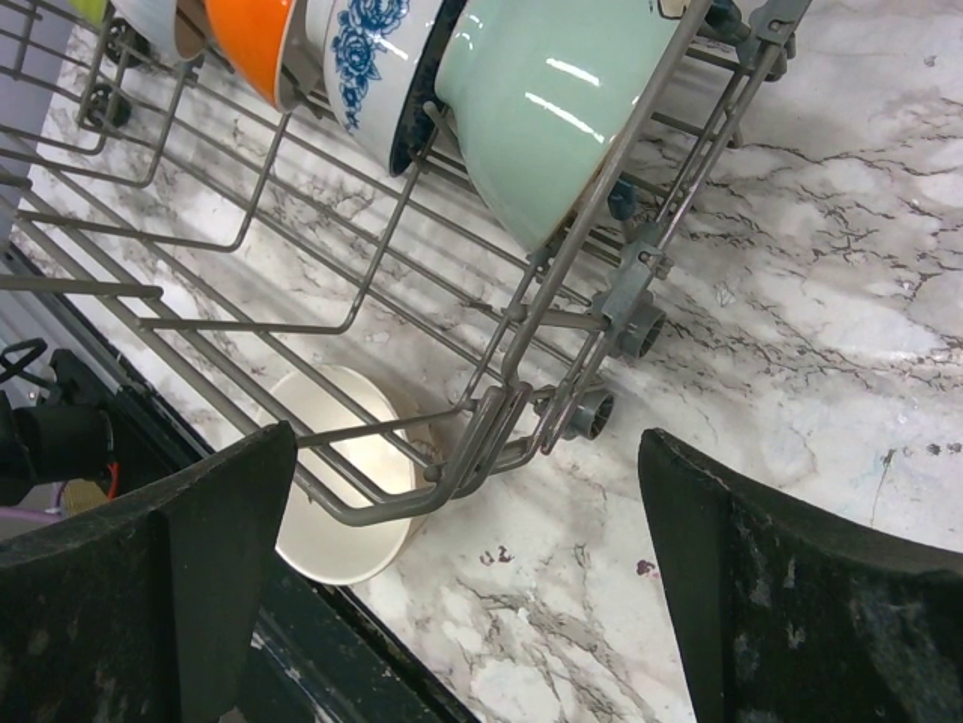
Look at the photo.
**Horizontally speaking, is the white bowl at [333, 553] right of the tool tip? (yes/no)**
No

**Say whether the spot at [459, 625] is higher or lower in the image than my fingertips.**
Lower

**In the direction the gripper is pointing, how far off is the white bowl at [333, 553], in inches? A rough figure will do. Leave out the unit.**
2

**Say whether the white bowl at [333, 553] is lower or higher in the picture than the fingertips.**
Lower

